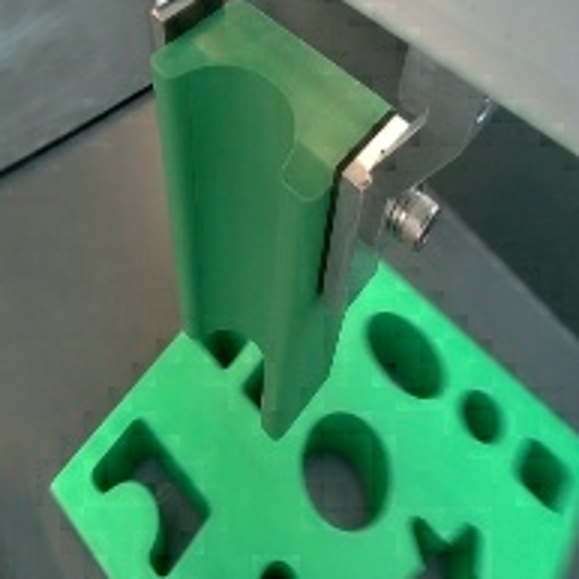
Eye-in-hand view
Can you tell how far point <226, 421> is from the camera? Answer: Depth: 27.5 centimeters.
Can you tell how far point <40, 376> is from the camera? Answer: Depth: 32.3 centimeters.
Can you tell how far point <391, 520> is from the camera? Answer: Depth: 26.4 centimeters.
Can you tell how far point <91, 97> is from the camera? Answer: Depth: 42.6 centimeters.
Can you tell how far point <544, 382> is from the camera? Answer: Depth: 37.3 centimeters.
